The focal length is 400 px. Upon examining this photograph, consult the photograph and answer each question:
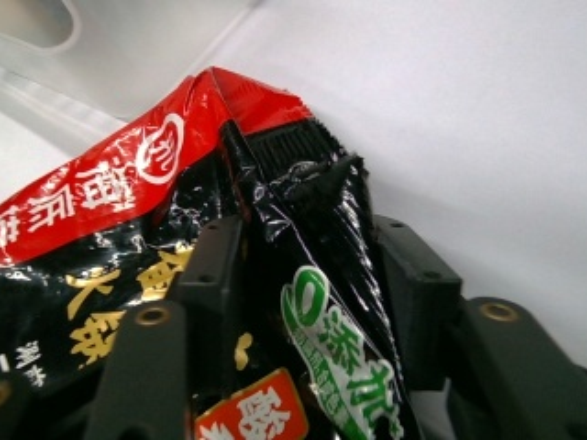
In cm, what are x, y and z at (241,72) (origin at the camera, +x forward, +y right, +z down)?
(19.4, -2.6, -7.3)

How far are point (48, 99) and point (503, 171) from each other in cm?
26.6

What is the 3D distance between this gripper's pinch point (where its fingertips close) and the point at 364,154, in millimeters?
52

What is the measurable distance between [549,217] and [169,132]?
0.116 meters

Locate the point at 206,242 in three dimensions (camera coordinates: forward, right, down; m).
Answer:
(0.082, -0.018, 0.005)

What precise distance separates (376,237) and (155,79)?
0.507 feet

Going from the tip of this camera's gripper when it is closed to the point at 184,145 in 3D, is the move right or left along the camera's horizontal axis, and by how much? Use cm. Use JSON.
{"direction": "left", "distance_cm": 3.6}

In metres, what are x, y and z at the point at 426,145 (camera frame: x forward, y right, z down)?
(0.140, 0.045, -0.026)

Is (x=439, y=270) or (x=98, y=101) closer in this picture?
(x=439, y=270)

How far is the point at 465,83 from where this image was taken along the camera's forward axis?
14.8cm

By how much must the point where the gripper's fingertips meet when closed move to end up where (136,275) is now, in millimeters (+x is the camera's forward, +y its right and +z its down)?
(1, -48, 8)

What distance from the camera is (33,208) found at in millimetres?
129

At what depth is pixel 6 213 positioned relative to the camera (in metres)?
0.130

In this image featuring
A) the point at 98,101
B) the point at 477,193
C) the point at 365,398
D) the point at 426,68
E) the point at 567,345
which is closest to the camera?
the point at 365,398

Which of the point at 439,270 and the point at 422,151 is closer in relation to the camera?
the point at 439,270

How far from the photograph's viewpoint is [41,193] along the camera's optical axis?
13.2 cm

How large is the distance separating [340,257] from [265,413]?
0.116ft

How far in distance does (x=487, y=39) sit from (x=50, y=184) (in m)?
0.169

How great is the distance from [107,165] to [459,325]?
116 millimetres

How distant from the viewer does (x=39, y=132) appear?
0.233 meters

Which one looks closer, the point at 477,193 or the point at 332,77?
the point at 477,193

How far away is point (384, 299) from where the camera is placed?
0.077m

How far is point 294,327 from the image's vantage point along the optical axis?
0.077 m

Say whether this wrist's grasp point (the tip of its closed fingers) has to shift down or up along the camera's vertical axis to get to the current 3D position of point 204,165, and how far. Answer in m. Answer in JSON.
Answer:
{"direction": "up", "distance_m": 0.025}

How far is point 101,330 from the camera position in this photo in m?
0.101

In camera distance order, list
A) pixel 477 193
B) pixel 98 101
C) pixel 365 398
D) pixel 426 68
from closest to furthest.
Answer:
pixel 365 398 → pixel 477 193 → pixel 426 68 → pixel 98 101

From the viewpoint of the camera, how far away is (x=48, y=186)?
132 mm
